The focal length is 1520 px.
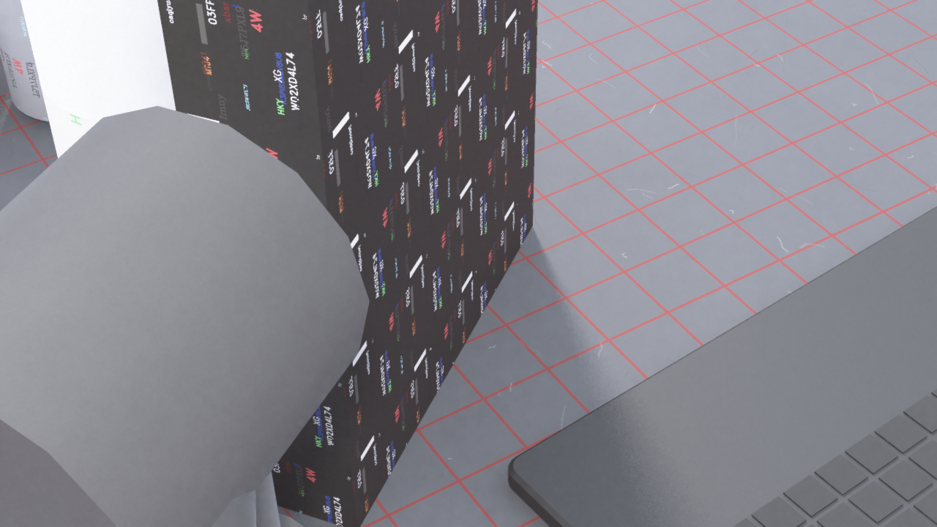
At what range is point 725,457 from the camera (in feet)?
2.162

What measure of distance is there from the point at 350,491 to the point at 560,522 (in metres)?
0.089

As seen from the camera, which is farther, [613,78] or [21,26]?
[613,78]

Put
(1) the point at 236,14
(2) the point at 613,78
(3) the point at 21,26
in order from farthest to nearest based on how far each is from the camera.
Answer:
(2) the point at 613,78 > (3) the point at 21,26 > (1) the point at 236,14

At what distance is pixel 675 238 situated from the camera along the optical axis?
787mm

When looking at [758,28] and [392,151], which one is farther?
[758,28]

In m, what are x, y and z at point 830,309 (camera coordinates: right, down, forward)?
(0.173, 0.022, 0.728)

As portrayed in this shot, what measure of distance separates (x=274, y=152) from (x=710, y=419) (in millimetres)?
256

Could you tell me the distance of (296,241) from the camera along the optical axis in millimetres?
352

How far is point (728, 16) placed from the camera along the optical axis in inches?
37.22

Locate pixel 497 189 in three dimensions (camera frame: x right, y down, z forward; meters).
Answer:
(0.014, -0.035, 0.717)

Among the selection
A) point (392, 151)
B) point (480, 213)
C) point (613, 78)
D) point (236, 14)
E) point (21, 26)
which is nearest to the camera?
point (236, 14)

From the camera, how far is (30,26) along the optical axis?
0.599 metres

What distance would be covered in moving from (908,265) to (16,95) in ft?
1.622

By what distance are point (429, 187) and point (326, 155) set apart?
11.3 cm

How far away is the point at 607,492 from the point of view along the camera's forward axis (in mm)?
645

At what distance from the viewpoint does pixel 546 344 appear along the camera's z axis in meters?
0.730

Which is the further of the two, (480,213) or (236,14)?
(480,213)

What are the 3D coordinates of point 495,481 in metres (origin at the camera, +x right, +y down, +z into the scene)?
(0.012, 0.095, 0.666)

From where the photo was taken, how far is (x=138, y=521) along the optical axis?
0.306m

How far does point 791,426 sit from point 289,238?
37.8cm

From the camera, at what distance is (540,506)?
644 millimetres

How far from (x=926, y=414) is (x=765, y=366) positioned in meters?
0.074
